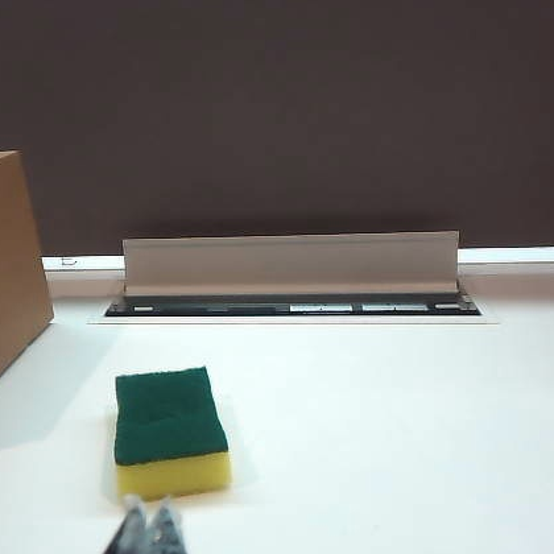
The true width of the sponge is 0.068 metres.
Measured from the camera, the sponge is 0.382 metres away.
